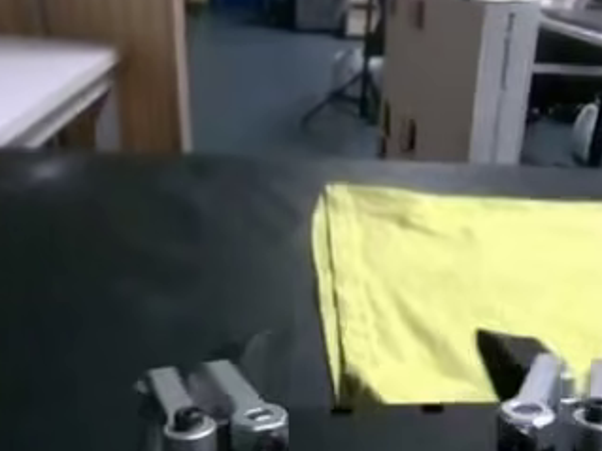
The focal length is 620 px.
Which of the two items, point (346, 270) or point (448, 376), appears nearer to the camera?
point (448, 376)

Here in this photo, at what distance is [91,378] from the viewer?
0.31 meters

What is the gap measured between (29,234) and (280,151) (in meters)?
2.62

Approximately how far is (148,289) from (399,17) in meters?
1.42

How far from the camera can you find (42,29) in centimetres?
131.7

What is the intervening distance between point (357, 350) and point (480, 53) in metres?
0.95

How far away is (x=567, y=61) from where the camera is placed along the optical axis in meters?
3.81

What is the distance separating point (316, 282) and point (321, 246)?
46mm

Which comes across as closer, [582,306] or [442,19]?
[582,306]

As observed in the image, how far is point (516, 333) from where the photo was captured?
34.0 centimetres

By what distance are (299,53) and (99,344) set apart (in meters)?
5.00

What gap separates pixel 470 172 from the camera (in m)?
0.55

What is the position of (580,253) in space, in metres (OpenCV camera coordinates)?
(0.197, 0.020, 0.422)

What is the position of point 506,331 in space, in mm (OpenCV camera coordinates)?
(116, 59, 341)

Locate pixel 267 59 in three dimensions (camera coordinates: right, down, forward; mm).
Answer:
(-258, -1301, 4844)

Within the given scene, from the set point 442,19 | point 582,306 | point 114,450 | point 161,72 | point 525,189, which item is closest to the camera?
point 114,450

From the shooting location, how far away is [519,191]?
0.52 meters

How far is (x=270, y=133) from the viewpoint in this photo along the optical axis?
3.27 meters

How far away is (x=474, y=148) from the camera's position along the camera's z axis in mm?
1209

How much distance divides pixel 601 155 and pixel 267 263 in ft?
7.68

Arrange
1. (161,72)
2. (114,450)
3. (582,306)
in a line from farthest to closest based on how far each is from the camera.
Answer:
(161,72) → (582,306) → (114,450)

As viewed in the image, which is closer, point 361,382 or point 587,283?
point 361,382

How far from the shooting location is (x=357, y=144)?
314.4 centimetres
